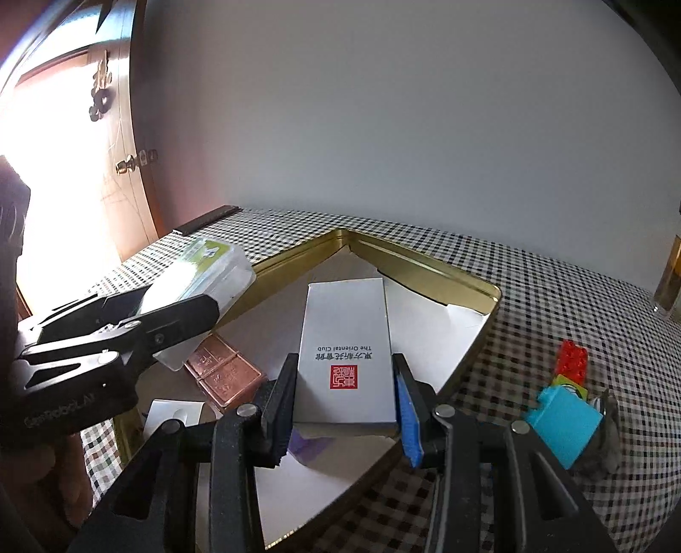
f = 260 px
Question: How far apart are the spot at pixel (492, 340) and the spot at pixel (388, 139) in real space, point to point?
[A] 35.2 centimetres
[B] 71.3 centimetres
Answer: A

Question: depth of the spot at pixel (218, 356)
[A] 35.0 centimetres
[B] 18.3 centimetres
Answer: B

Question: Depth to the spot at pixel (492, 340), please.
[A] 11.1 centimetres
[B] 21.2 centimetres
[C] 5.8 centimetres
[D] 3.0 centimetres
Answer: B

Question: Tell me the distance from the viewpoint to the spot at pixel (167, 118).
[A] 26.0 centimetres
[B] 56.2 centimetres
[C] 12.0 centimetres
[D] 121.9 centimetres
Answer: B

Question: Is the spot at pixel (265, 112) farther from the camera than the spot at pixel (309, 420), or is it the other way around?
[A] the spot at pixel (265, 112)
[B] the spot at pixel (309, 420)
Answer: A

